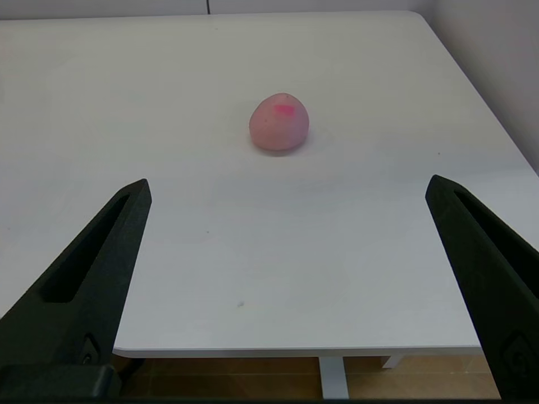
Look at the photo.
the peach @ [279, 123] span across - 2.4 inches
